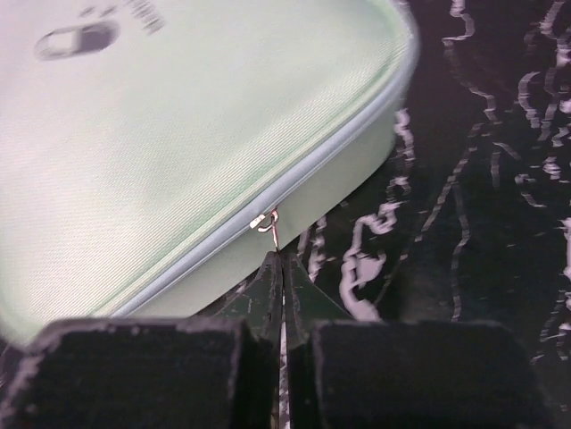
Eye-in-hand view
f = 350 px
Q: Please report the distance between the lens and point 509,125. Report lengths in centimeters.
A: about 22.1 centimeters
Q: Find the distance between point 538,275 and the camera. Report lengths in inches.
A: about 7.7 inches
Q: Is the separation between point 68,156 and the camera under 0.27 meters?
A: yes
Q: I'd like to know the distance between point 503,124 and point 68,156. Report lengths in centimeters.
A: about 24.3 centimeters
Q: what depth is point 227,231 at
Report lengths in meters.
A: about 0.122 meters
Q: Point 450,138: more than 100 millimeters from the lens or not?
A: yes
